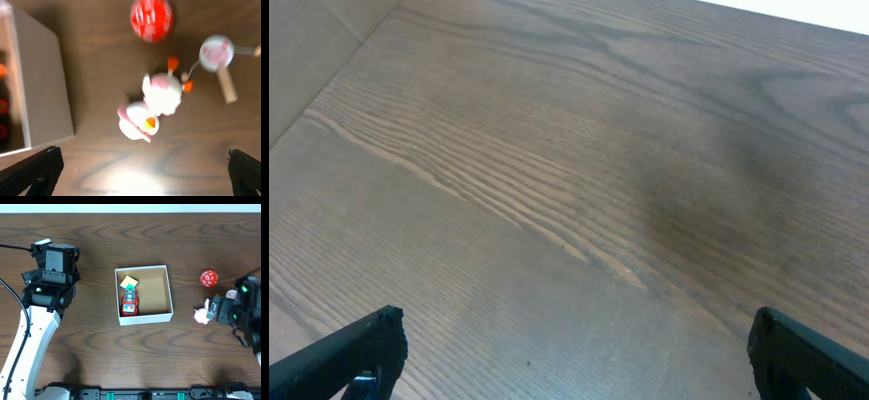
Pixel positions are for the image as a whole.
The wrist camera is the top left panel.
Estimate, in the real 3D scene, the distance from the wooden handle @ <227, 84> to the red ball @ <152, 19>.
The distance separating the wooden handle @ <227, 84> and the red ball @ <152, 19> is roughly 0.143 m.
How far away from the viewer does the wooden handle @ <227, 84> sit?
In this image, the depth of the wooden handle @ <227, 84> is roughly 0.251 m.
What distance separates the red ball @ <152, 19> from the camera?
The red ball @ <152, 19> sits 0.231 m from the camera.
